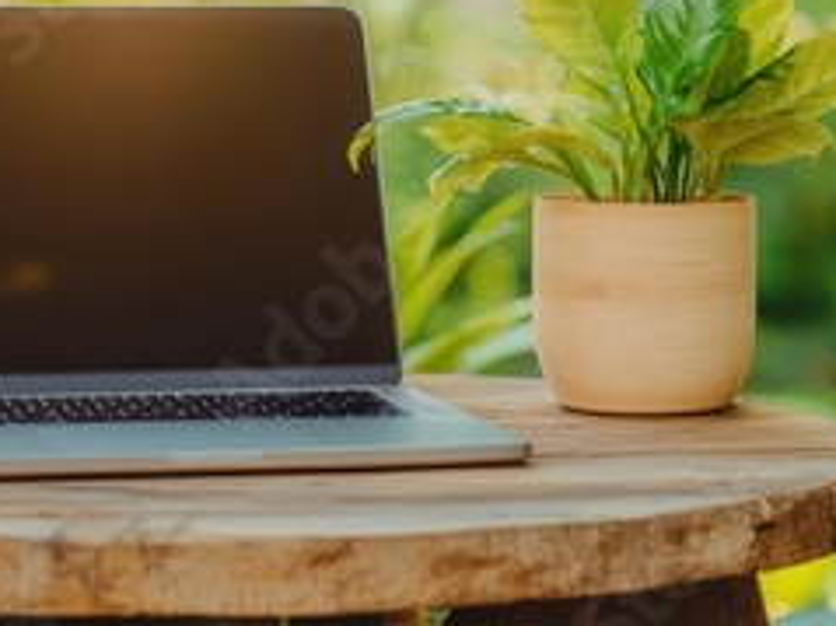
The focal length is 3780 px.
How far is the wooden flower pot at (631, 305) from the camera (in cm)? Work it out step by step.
Opposite edges: (532, 303), (756, 303)
Real size ≈ 11.7 cm
Apparent size = 756 - 532 = 224 px
Depth = focal length × real size / apparent size = 3780 × 11.7 / 224 = 197.4 cm
